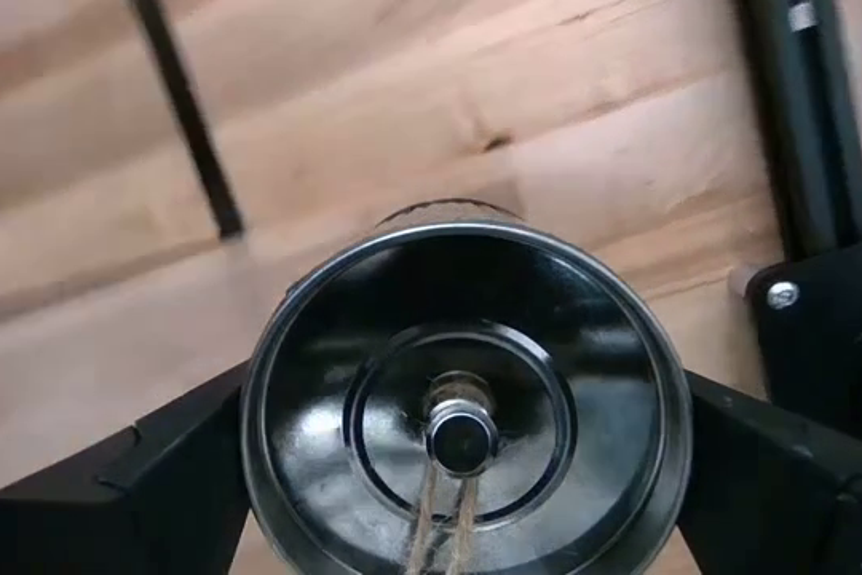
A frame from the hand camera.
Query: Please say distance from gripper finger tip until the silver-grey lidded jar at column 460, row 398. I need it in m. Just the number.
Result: 0.028
